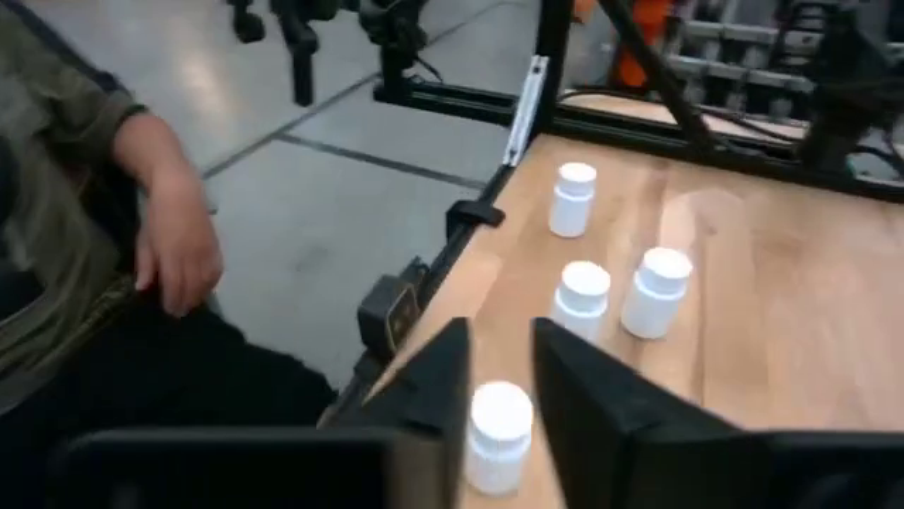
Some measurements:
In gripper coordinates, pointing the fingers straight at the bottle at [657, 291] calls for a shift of 145 millimeters right and 91 millimeters down.
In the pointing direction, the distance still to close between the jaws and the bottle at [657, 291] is 221 millimeters.
